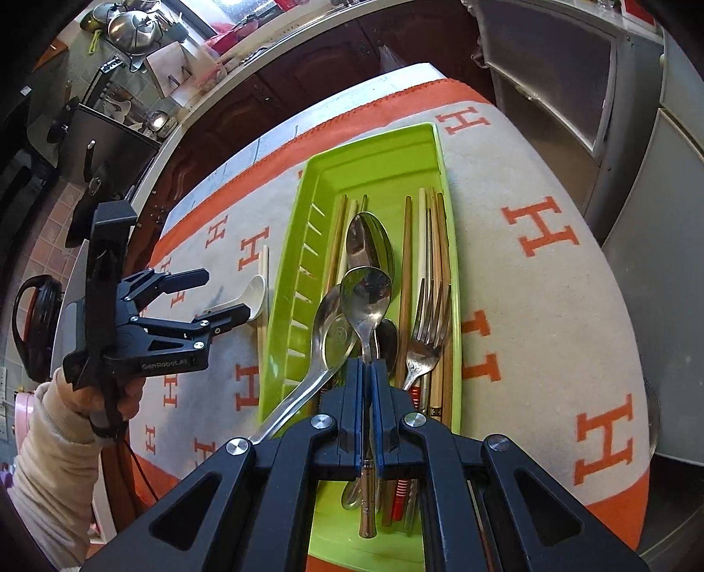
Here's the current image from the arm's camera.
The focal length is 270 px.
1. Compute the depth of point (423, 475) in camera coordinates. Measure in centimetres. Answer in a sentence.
The depth of point (423, 475) is 7.1 cm.
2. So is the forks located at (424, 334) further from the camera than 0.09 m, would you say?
yes
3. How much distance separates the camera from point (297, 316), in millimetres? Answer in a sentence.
The z-distance from the camera to point (297, 316) is 188 mm.
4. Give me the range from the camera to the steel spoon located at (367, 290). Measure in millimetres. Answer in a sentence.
From the lens, the steel spoon located at (367, 290) is about 163 mm away.
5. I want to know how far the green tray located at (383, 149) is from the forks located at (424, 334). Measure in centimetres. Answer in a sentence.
The distance of the green tray located at (383, 149) from the forks located at (424, 334) is about 15.6 cm.
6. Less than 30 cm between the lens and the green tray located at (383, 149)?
yes
